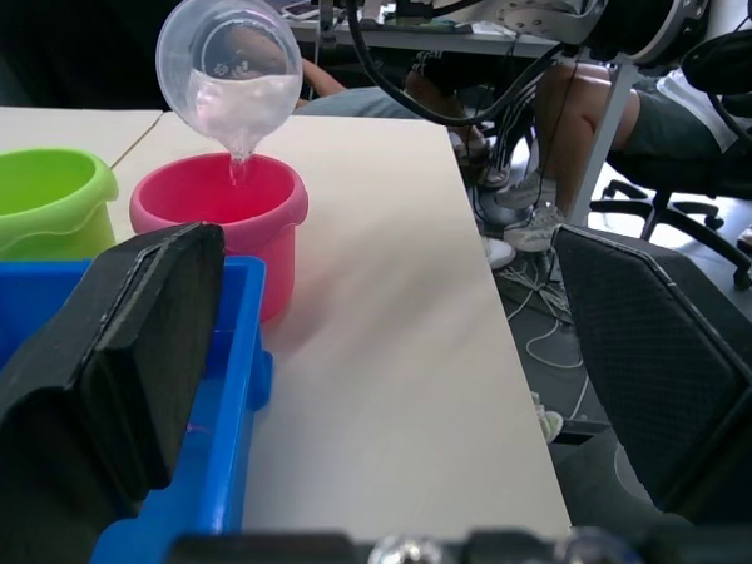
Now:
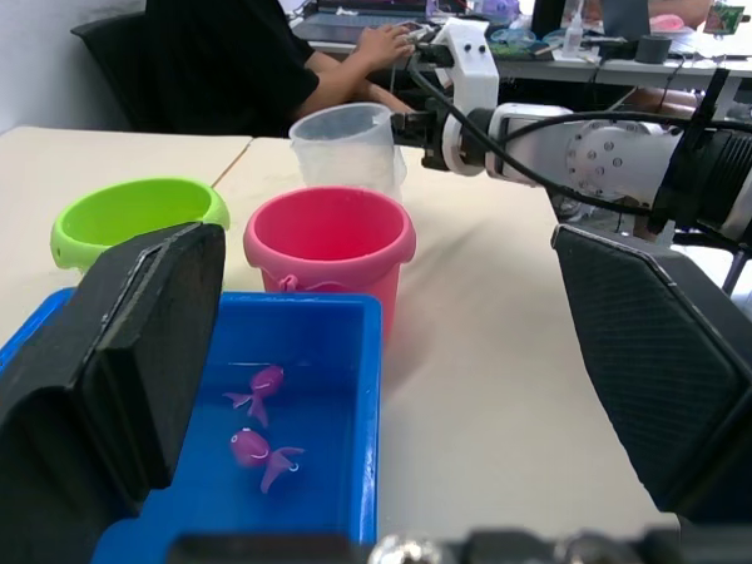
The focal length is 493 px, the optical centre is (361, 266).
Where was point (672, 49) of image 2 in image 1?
hidden
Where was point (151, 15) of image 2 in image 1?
out of view
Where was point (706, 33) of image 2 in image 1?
hidden
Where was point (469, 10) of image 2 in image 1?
out of view
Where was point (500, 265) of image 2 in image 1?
[403, 228]
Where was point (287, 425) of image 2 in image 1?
hidden
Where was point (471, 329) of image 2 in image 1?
[371, 290]
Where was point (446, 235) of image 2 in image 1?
[353, 202]
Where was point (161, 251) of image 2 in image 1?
on the gripper
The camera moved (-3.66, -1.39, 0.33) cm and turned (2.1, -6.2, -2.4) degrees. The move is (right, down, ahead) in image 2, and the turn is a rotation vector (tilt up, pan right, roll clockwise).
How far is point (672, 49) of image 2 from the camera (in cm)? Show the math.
Match in image 1: hidden, so can't triangulate
Depth ≈ 106.4 cm
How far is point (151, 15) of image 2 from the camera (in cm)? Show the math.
Match in image 1: out of view, so can't triangulate
Depth ≈ 91.3 cm
